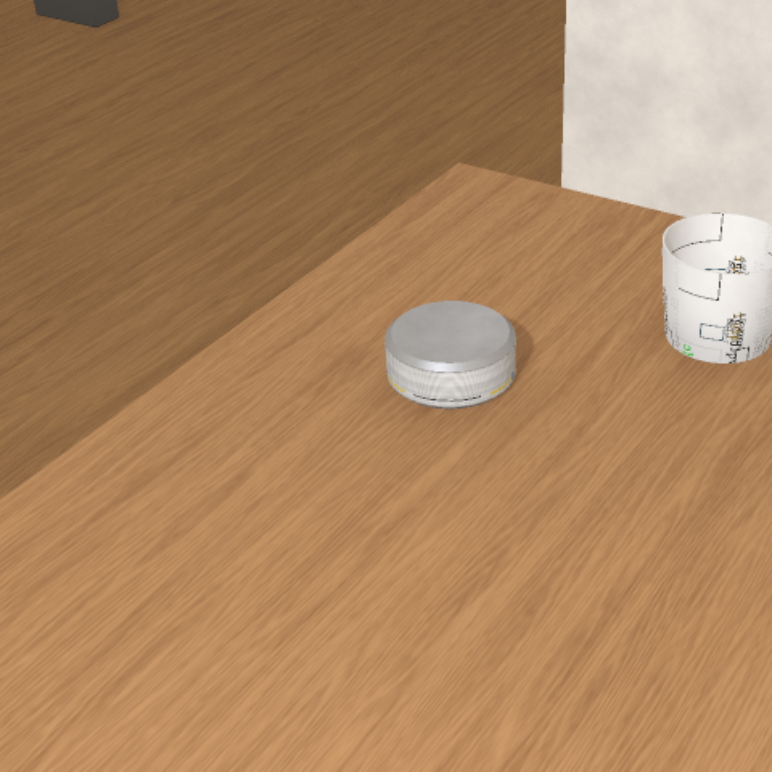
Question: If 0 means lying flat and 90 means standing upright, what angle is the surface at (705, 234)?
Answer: 86 degrees

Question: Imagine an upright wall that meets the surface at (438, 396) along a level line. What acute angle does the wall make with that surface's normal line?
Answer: 90 degrees

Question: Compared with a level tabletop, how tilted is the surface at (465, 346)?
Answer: 0 degrees

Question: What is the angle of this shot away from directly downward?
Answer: 56 degrees

